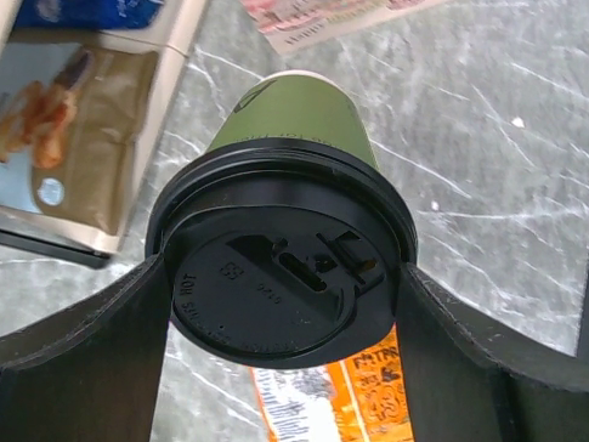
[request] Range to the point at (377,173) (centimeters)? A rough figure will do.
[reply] 14 centimeters.
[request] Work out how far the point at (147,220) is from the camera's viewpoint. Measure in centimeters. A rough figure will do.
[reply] 52 centimeters.
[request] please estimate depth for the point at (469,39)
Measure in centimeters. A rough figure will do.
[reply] 45 centimeters.
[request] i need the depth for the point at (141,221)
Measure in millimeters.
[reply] 521 millimeters.
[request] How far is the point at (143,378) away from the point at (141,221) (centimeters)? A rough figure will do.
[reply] 43 centimeters.
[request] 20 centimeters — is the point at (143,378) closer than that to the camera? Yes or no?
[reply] Yes.
